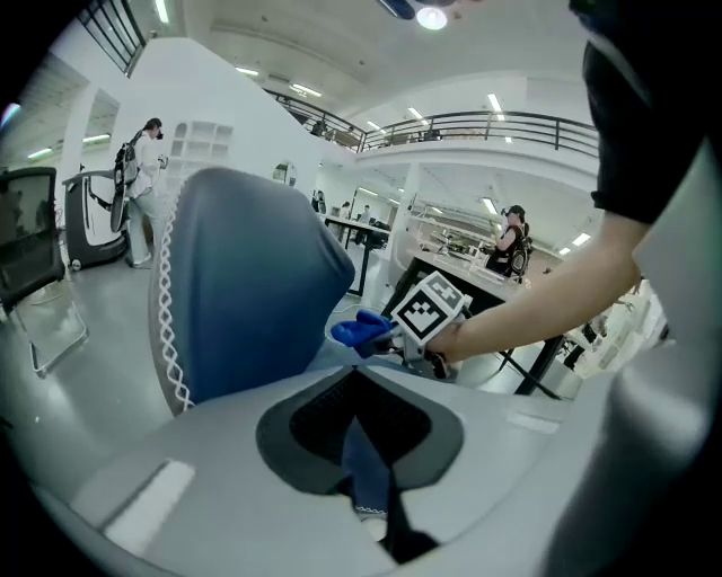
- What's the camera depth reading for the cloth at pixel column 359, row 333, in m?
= 0.30
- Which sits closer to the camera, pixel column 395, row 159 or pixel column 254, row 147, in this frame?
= pixel column 254, row 147
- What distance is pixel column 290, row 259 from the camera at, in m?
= 0.27
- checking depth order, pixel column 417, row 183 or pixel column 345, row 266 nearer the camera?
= pixel column 345, row 266
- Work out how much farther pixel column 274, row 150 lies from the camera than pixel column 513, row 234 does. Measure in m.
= 0.94
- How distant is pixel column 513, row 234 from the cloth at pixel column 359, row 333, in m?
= 1.97
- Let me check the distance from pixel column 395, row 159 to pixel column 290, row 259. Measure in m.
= 4.40
